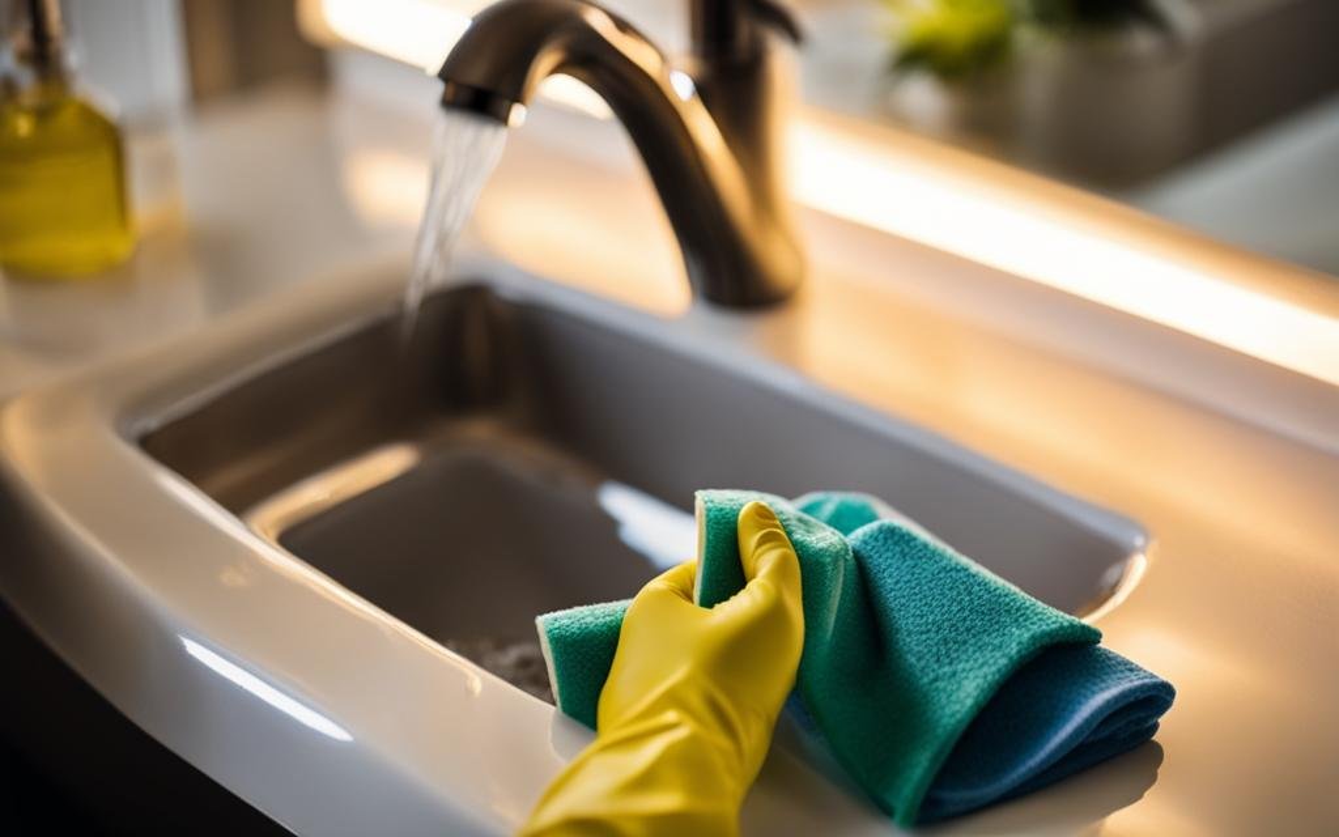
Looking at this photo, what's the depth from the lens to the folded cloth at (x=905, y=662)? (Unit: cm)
Around 86.1 cm.
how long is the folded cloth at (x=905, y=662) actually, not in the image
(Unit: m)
Around 0.208 m.
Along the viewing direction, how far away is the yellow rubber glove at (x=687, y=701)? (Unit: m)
Around 0.825 m.
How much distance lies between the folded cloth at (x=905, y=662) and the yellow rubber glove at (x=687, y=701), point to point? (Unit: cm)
Around 8.3 cm.
